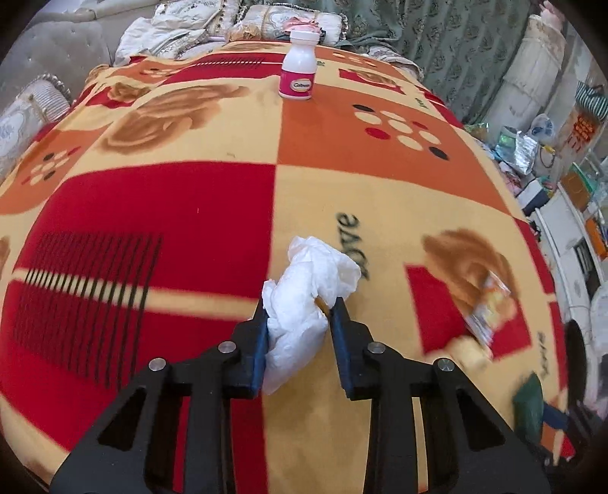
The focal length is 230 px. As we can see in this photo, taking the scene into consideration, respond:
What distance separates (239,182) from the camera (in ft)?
0.596

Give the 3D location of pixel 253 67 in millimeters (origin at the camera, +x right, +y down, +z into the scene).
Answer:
(-95, -363, 362)

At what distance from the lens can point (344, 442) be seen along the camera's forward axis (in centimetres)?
9.5

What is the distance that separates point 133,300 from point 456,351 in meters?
0.214

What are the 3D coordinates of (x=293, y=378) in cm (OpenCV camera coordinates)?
(-0.4, 7.1, 11.3)

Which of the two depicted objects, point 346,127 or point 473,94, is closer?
point 346,127

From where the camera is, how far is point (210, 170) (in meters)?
0.185

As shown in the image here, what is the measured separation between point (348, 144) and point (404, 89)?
16.25 inches

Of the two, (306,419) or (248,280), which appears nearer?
(306,419)

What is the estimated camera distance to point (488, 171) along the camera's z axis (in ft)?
0.977

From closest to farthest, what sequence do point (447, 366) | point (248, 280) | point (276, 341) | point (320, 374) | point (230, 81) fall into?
point (447, 366) → point (276, 341) → point (320, 374) → point (248, 280) → point (230, 81)

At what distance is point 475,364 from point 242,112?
33.6 centimetres

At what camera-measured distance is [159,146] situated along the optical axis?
19.6 cm

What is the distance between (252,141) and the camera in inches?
8.38

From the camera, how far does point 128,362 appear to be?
0.097m

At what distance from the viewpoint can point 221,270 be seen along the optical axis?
0.140 meters

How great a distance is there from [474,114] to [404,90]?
2055mm

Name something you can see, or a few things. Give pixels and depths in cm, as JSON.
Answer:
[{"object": "patterned blanket", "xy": [190, 213], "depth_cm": 15.9}, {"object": "pink label", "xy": [298, 72], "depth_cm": 25.4}, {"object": "crumpled white tissue", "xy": [304, 300], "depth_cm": 10.0}]
